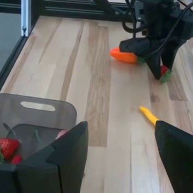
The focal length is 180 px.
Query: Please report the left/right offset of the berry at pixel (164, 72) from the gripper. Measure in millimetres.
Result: right: 119
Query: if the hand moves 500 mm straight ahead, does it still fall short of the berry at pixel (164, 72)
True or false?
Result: False
